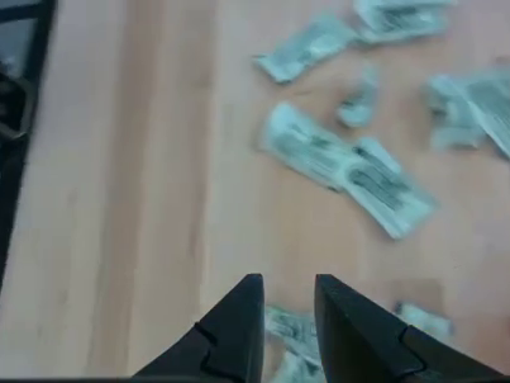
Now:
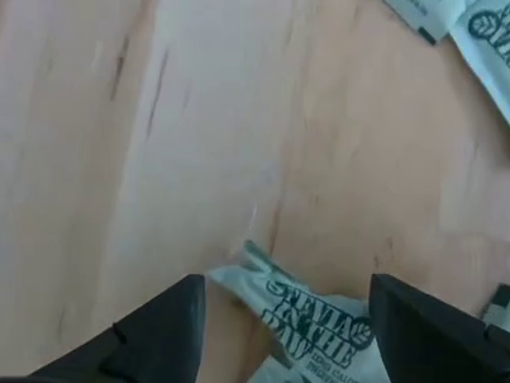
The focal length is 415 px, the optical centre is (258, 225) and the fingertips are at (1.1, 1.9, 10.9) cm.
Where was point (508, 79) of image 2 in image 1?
[375, 202]
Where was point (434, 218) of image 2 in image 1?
[356, 275]
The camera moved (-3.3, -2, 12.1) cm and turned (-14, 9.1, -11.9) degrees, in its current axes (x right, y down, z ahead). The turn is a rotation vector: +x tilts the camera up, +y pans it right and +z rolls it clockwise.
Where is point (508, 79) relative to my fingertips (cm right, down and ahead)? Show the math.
In image 1: (375, 202)
Lens distortion: small
Without the rotation = (375, 202) rotated by (14, -9.1, 11.9) degrees = (322, 118)
Disparity in x = 322 - 508 = -186 px
Pixels from centre = 322 - 258 = 64 px
Depth = (focal length * move right - pixels from centre * move ahead) / disparity = (415 * (-3.3) - 64 * 12.1) / (-186) = (-1369.5 - 774.4) / (-186) = -2143.9 / (-186) = 11.5 cm
Right of the camera = (x - centre x) * depth / focal length = (508 - 258) * 11.5 / 415 = 6.9 cm
Down from the camera = (y - centre y) * depth / focal length = (79 - 225) * 11.5 / 415 = -4.0 cm
Offset = (right, down, depth) - fingertips = (6.9, -4.0, 11.5) - (1.1, 1.9, 10.9) = (5.8, -5.9, 0.6) cm
Would the fingertips close on that exact spot? no
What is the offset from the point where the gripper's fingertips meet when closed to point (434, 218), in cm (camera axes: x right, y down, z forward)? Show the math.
In image 1: (356, 275)
Lens distortion: small
Without the rotation = (356, 275) rotated by (14, -9.1, 11.9) degrees = (287, 186)
Disparity in x = 287 - 434 = -147 px
Pixels from centre = 287 - 258 = 29 px
Depth = (focal length * move right - pixels from centre * move ahead) / disparity = (415 * (-3.3) - 29 * 12.1) / (-147) = (-1369.5 - 350.9) / (-147) = -1720.4 / (-147) = 11.7 cm
Right of the camera = (x - centre x) * depth / focal length = (434 - 258) * 11.7 / 415 = 5.0 cm
Down from the camera = (y - centre y) * depth / focal length = (218 - 225) * 11.7 / 415 = -0.2 cm
Offset = (right, down, depth) - fingertips = (5.0, -0.2, 11.7) - (1.1, 1.9, 10.9) = (3.9, -2.1, 0.8) cm
Would the fingertips close on that exact spot? maybe
